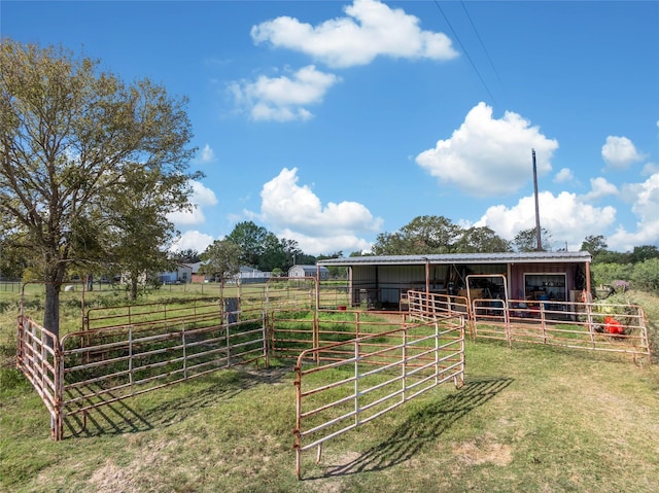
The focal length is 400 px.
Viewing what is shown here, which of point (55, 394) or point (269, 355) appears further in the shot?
point (269, 355)

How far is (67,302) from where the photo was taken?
858 inches

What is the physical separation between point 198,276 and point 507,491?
2979 inches

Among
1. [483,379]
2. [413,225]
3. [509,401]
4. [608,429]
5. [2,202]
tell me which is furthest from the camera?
[413,225]

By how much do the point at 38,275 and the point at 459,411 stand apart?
1113 centimetres

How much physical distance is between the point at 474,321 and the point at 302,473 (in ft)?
27.8

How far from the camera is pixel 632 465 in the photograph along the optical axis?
4570 mm

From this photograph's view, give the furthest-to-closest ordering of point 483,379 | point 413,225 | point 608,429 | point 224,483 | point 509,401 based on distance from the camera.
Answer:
point 413,225
point 483,379
point 509,401
point 608,429
point 224,483

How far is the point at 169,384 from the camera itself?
24.5 ft

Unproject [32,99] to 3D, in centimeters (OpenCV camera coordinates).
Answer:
(-693, -343, 922)

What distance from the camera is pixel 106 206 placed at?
1026cm

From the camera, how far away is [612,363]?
353 inches

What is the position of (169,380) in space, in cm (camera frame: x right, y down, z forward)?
(-333, 279, 823)

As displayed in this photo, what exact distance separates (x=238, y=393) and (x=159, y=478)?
2.92 meters

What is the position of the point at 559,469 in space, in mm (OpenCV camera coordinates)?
(2606, 2530, 4477)

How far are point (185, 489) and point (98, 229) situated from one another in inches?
313

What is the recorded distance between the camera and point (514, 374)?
8.35m

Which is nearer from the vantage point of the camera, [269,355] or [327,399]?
[327,399]

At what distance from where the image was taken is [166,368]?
921 cm

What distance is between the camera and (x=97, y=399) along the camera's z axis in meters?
7.09

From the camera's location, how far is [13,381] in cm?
786

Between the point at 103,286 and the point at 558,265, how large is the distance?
134 ft
